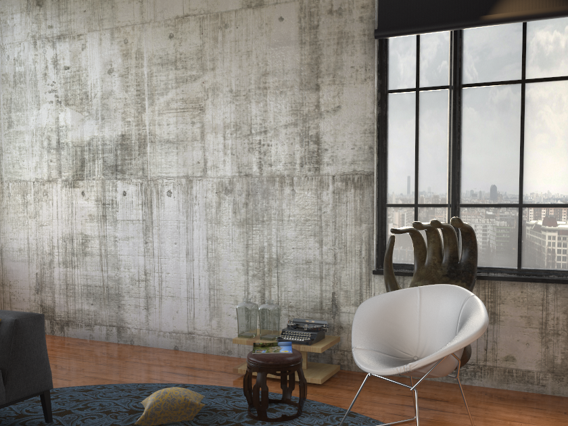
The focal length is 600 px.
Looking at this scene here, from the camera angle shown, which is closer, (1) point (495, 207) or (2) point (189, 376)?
(1) point (495, 207)

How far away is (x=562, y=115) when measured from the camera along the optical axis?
16.1 feet

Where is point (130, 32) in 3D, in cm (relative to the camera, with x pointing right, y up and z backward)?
(-166, 195, -662)

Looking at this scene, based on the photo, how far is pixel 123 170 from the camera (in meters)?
6.71

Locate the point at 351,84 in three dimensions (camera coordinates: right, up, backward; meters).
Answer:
(0.62, 1.18, -5.56)

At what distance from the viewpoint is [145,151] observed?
6578mm

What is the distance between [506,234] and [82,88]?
4.85 metres

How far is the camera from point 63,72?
7049 millimetres

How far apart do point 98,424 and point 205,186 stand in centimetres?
271

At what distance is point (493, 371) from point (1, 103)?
20.9ft

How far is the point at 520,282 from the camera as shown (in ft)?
16.3

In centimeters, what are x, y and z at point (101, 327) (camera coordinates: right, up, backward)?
(-210, -132, -690)

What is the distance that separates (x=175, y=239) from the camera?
6437 mm

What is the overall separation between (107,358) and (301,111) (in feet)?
10.5

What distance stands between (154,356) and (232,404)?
176 cm

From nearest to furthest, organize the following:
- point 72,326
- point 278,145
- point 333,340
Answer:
point 333,340 → point 278,145 → point 72,326

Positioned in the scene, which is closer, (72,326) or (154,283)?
(154,283)

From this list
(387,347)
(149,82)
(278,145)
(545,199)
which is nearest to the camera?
(387,347)

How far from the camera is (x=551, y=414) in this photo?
443 cm

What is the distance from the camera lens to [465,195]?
5241 millimetres

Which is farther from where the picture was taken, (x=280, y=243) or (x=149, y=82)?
(x=149, y=82)

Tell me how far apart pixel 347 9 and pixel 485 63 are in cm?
135

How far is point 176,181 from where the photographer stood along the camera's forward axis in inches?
252
